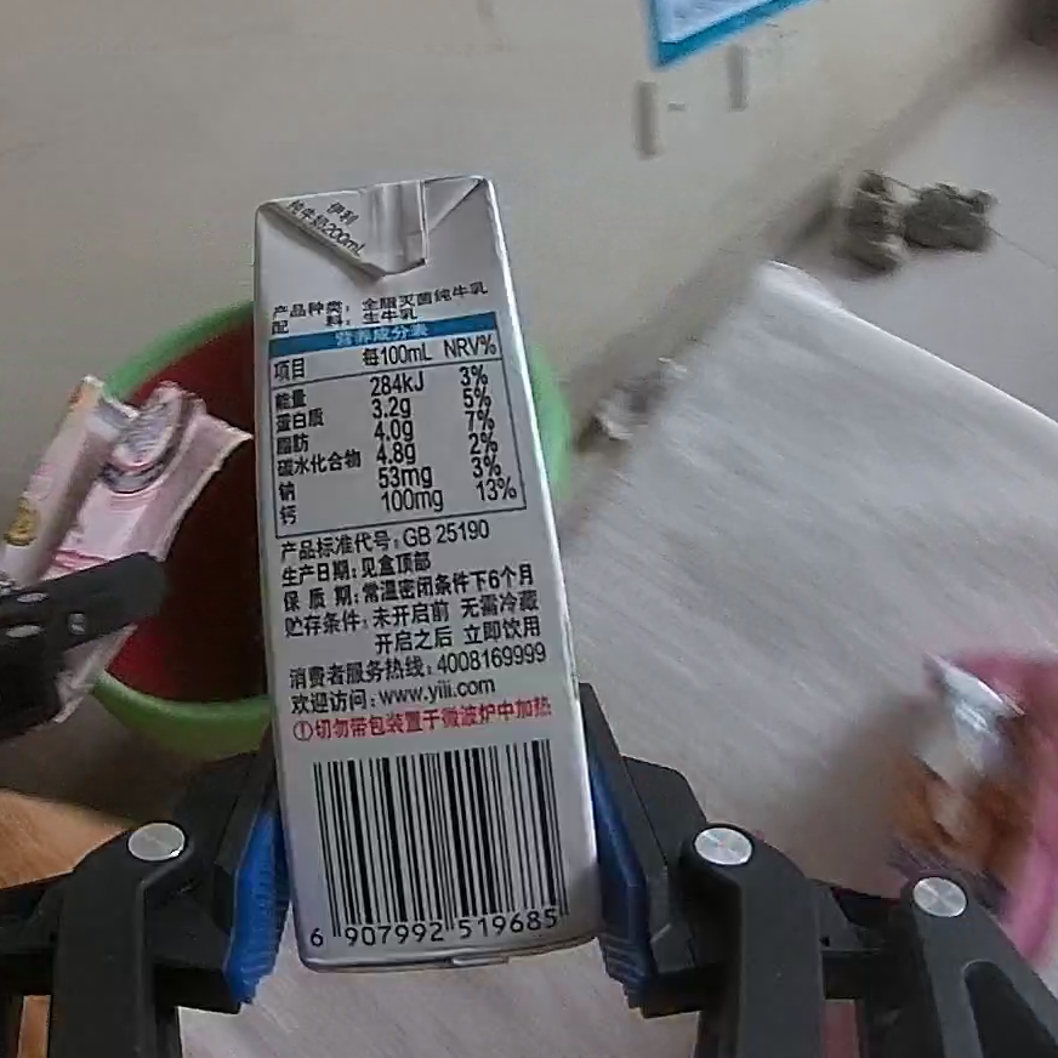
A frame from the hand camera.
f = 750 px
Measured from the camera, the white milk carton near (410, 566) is 91 mm away.
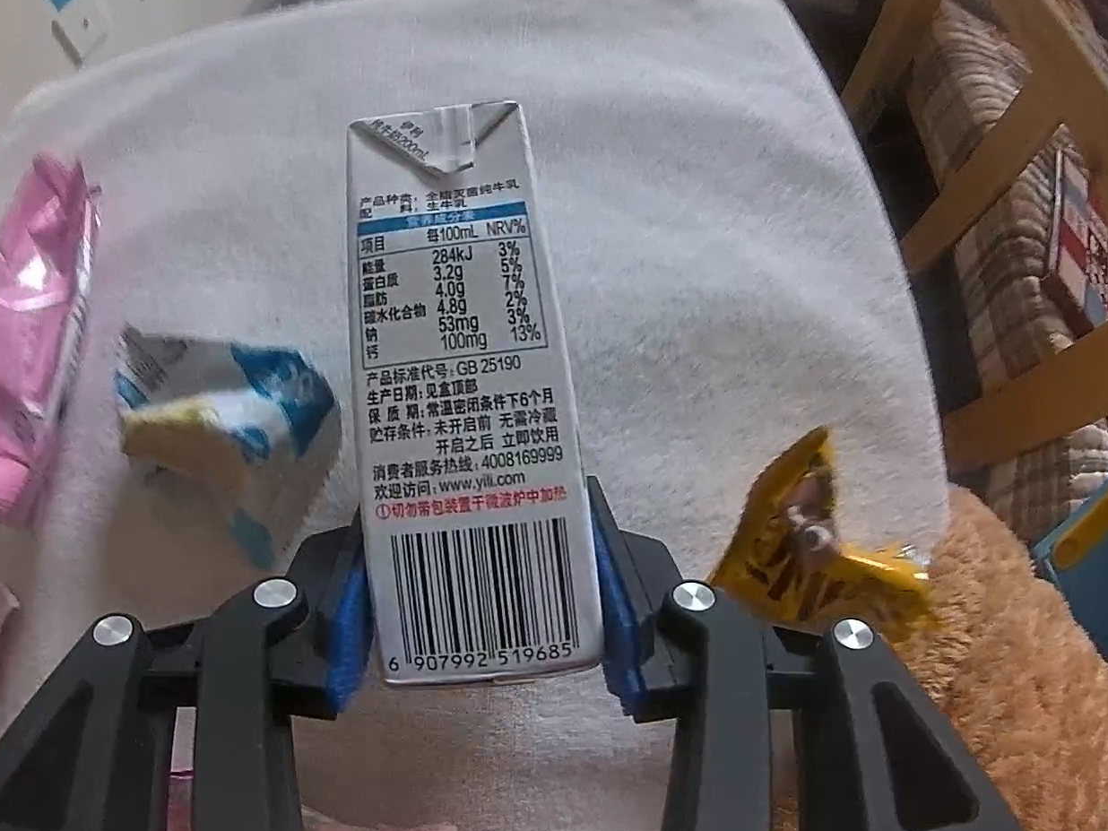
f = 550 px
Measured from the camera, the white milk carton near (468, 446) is 88 mm away.
